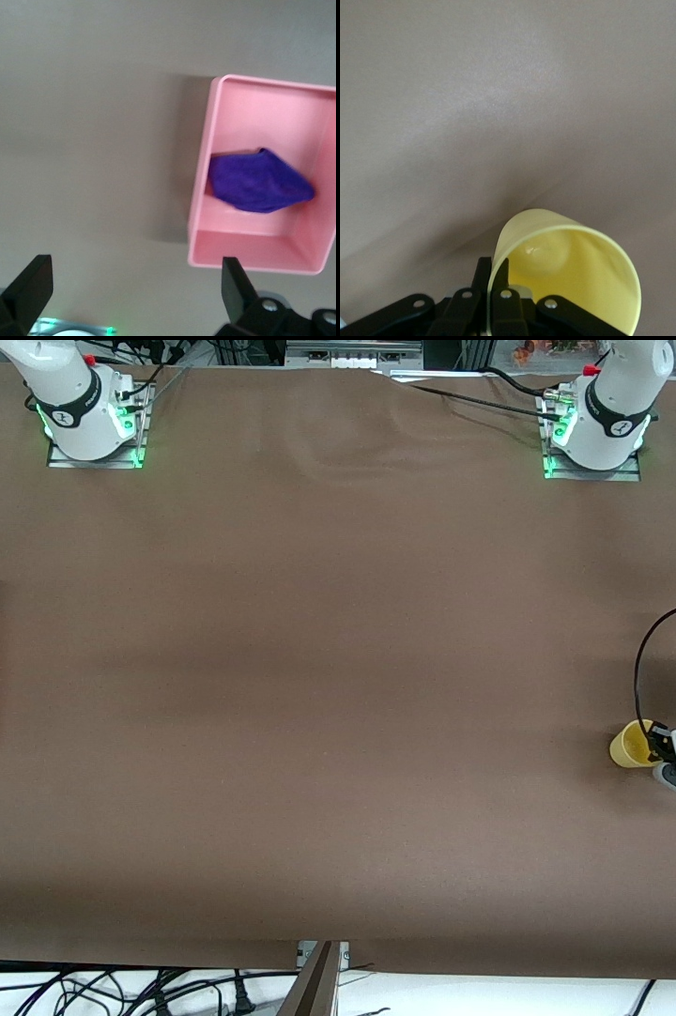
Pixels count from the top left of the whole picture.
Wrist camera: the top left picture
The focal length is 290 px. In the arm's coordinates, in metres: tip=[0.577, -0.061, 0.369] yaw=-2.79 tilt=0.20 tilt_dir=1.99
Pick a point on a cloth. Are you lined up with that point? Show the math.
Cloth: pixel (259, 181)
Where the gripper would land: (148, 127)
Offset right in the picture ≈ 0.199 m
Offset up in the picture ≈ -0.094 m
Picture right, in the arm's axes = (cos(yaw), sin(yaw)) = (cos(-2.79), sin(-2.79)) = (-0.939, -0.344)
Picture up, in the arm's axes = (-sin(yaw), cos(yaw)) = (0.344, -0.939)
Move = offset right × picture right + offset up × picture up = 0.199 × (-0.939, -0.344) + (-0.094) × (0.344, -0.939) = (-0.219, 0.020) m
New position = tip + move = (0.577, -0.061) + (-0.219, 0.020) = (0.358, -0.041) m
Distance to move = √((-0.219)² + 0.020²) = 0.220 m
Lined up (within 0.02 m)? 0.220 ≥ 0.02, so no
